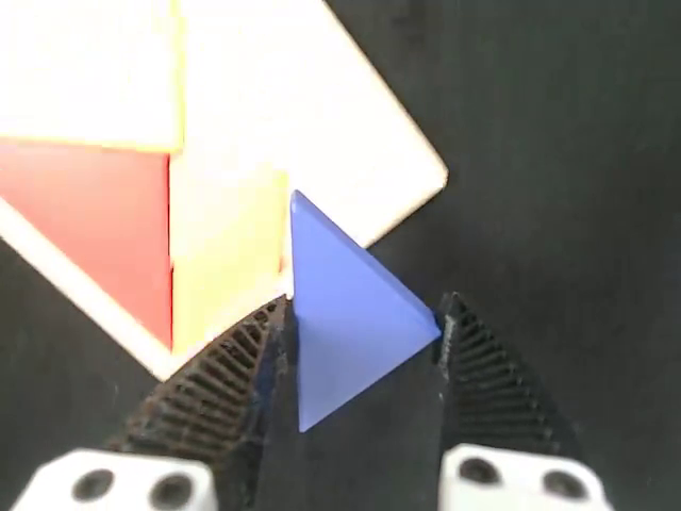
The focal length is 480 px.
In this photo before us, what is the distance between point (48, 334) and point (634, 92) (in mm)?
217

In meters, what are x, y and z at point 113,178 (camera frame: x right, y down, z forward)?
(-0.068, -0.021, 0.149)

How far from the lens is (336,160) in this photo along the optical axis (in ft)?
0.51

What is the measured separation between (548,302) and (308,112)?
11.4cm

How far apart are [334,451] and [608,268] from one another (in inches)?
5.04

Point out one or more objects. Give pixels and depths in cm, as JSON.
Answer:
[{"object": "dark blue triangle", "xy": [347, 320], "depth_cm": 12.2}]

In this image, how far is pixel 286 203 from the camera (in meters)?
0.16

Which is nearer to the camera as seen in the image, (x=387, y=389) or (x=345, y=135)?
(x=345, y=135)

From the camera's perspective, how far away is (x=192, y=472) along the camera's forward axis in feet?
0.24

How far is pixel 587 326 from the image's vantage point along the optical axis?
0.19 meters

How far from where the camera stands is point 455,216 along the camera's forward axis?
169 millimetres

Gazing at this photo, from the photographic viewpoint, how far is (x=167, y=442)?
8.2cm

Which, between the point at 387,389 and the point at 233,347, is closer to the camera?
the point at 233,347

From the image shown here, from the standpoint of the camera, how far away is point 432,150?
0.16 metres

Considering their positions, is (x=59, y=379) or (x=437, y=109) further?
(x=59, y=379)

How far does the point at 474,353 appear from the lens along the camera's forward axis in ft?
0.34

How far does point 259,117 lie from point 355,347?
0.08m

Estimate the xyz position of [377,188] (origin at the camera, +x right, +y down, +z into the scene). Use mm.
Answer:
(14, -19, 158)
